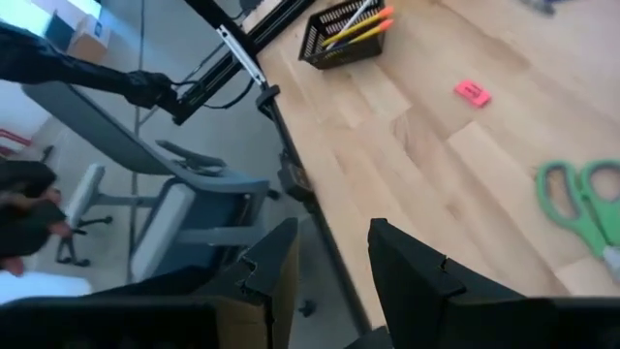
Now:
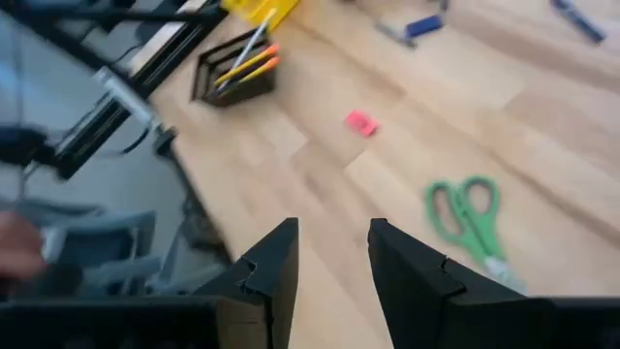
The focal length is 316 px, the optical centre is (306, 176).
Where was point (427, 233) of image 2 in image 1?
[536, 212]
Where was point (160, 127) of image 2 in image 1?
[264, 84]
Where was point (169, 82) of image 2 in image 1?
[276, 42]
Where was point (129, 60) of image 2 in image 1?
[244, 19]
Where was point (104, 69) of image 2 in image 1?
[221, 27]
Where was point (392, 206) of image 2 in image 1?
[496, 180]
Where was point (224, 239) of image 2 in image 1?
[315, 192]
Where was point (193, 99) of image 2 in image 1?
[300, 58]
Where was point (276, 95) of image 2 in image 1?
[382, 59]
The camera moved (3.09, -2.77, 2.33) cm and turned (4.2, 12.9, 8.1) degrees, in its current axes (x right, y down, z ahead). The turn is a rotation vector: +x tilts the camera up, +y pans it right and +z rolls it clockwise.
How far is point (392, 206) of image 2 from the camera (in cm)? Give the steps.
Same point in image 1: (496, 180)
Lens distortion: small
Without the rotation = (496, 180) rotated by (-4.2, -12.9, -8.1) degrees = (410, 182)
Shift in y = 182 - 206 = -24 px
Pixels from centre = 182 - 176 = 6 px
Depth = (focal length × move down - pixels from centre × move ahead) / shift = (316 × (-2.77) - 6 × 2.33) / (-24) = (-875.32 - 13.98) / (-24) = -889.3 / (-24) = 37.1 cm
